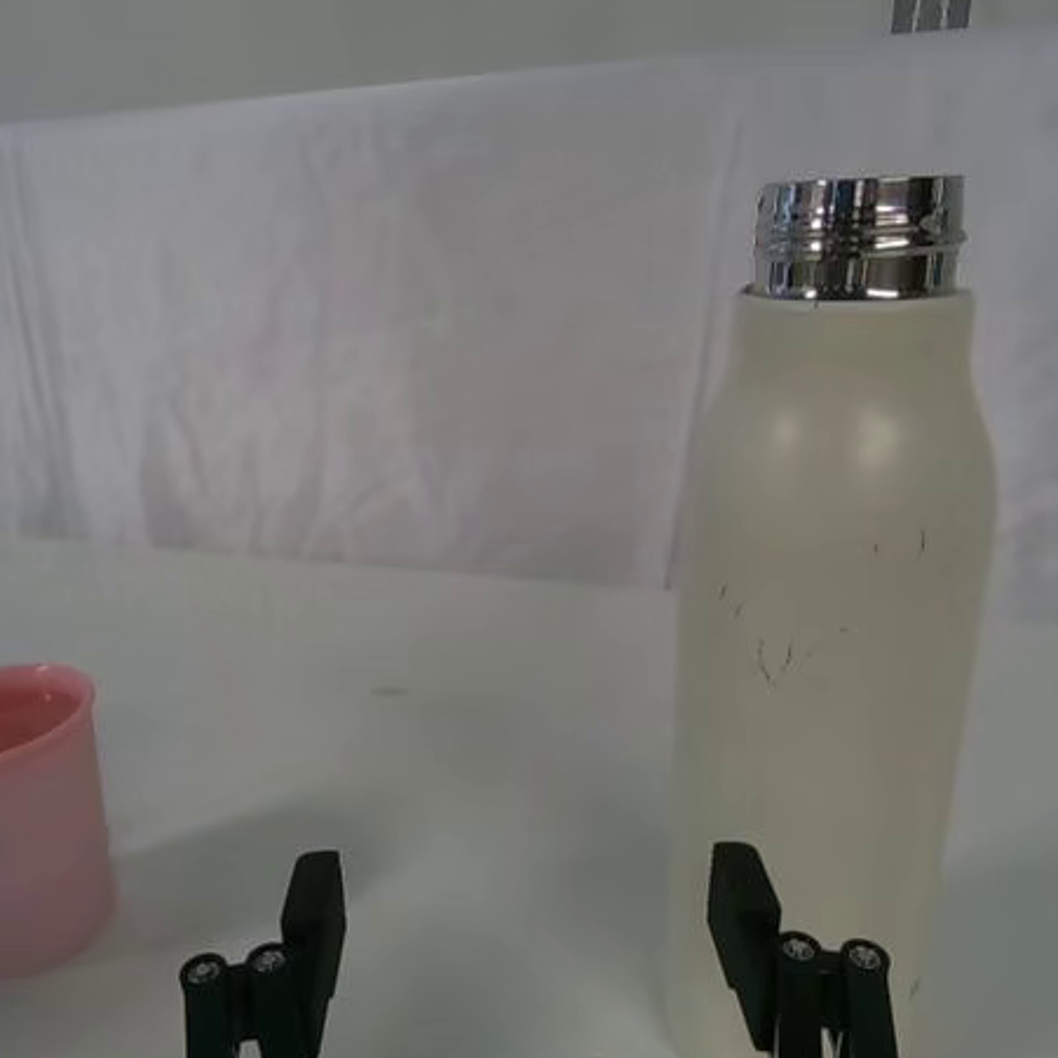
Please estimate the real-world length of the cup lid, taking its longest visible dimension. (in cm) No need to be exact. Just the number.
4
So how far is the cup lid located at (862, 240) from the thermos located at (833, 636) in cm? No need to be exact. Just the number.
8
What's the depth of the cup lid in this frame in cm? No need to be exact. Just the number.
19
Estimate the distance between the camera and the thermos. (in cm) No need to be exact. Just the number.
20
